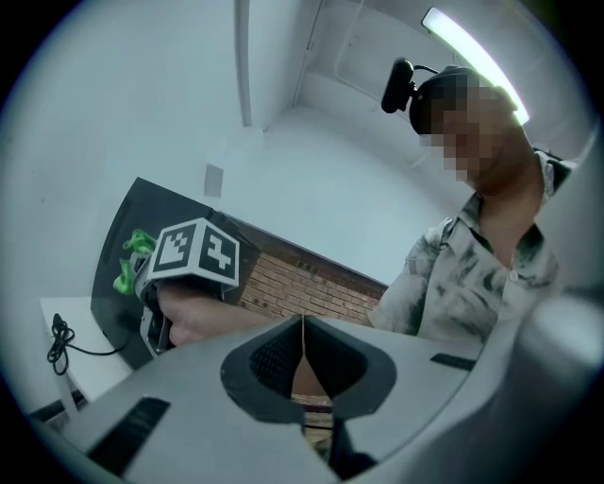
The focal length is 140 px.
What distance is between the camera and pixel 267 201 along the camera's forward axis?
1.061 metres

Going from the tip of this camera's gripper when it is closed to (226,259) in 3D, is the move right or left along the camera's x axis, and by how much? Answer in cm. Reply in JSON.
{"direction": "left", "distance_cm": 9.5}

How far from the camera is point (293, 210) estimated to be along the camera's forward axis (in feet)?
3.568

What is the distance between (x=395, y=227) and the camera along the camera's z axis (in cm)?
126.7

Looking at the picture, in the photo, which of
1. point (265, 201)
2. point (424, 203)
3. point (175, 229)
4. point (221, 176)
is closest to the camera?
point (175, 229)

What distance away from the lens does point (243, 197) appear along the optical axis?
1.032 metres

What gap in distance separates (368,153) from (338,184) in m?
0.704

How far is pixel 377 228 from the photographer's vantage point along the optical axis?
3.987 ft

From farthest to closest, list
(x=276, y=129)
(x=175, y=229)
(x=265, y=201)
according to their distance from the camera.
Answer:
(x=276, y=129), (x=265, y=201), (x=175, y=229)

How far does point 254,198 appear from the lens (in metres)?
1.046

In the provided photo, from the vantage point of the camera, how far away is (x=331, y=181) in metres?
1.217

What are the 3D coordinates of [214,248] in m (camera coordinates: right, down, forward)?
(-0.095, 0.005, 0.141)

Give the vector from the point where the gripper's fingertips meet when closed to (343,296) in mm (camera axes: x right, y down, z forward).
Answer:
(357, 409, 1063)

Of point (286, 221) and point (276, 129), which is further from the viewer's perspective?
point (276, 129)

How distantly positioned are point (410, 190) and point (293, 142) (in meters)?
1.457

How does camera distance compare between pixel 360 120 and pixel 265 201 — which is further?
pixel 360 120

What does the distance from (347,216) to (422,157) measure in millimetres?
1436

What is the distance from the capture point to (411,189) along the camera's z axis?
1441 millimetres

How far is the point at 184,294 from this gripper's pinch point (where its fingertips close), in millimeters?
130

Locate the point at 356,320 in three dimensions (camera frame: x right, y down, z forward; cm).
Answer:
(48.7, 69.8, 114.6)

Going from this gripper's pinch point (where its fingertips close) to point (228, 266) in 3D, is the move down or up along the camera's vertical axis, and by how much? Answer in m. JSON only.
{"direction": "up", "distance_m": 0.027}

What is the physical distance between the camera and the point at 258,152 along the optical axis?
1.138 meters

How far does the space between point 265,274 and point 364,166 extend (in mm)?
1456

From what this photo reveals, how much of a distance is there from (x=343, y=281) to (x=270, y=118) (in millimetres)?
1745

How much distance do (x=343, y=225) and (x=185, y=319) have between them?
45.62 inches

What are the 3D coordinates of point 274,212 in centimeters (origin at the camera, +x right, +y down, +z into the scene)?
(-21.1, -23.5, 105.4)
